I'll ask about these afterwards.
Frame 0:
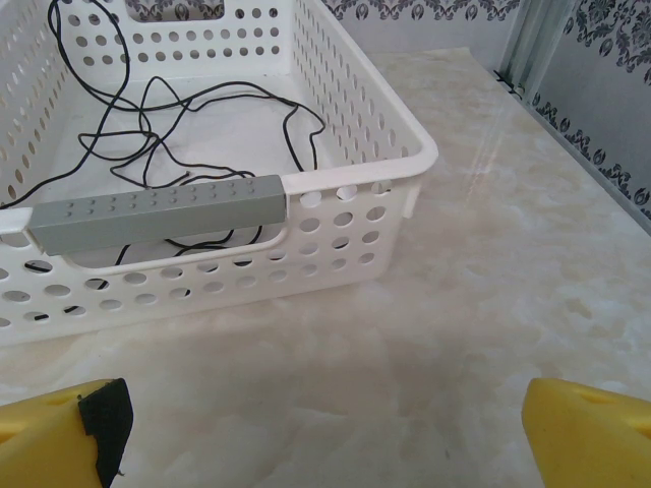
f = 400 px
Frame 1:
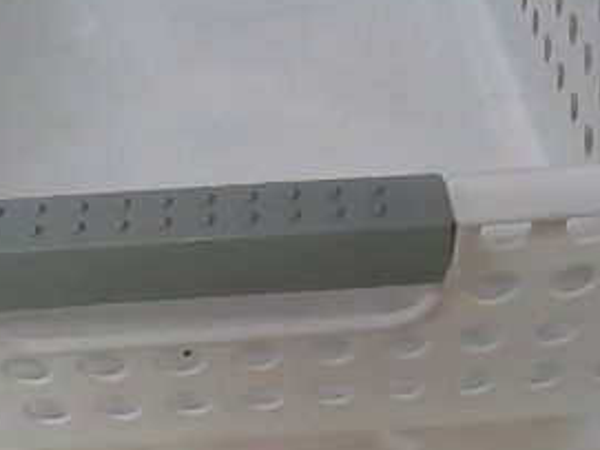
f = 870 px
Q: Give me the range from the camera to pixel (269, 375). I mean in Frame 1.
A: 0.169 m.
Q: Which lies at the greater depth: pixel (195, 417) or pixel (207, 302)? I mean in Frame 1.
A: Pixel (195, 417).
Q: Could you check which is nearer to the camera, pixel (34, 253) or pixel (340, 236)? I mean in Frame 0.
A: Pixel (34, 253).
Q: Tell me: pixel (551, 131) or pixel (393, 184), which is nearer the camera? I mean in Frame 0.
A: Pixel (393, 184).
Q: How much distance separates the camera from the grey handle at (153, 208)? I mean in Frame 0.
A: 0.129 m.
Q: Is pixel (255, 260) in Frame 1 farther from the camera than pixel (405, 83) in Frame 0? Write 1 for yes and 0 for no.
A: 0
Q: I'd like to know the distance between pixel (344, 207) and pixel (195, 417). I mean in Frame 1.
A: 0.072 m.
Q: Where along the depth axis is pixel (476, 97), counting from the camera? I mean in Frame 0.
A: 0.377 m.
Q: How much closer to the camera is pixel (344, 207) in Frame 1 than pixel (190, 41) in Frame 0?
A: 0.218 m.
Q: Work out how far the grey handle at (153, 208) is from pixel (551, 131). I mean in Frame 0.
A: 0.446 m.
